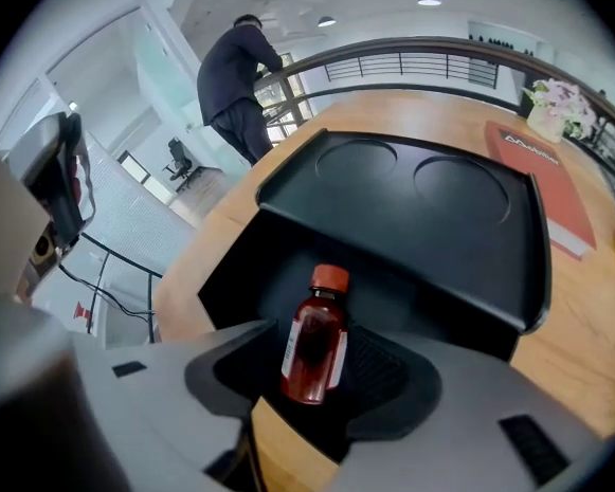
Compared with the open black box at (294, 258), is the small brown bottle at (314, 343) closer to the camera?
yes
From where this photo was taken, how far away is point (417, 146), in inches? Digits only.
4.8
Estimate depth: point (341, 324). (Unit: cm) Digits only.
10.2
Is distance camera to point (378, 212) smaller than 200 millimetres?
yes
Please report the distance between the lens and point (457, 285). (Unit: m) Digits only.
0.067
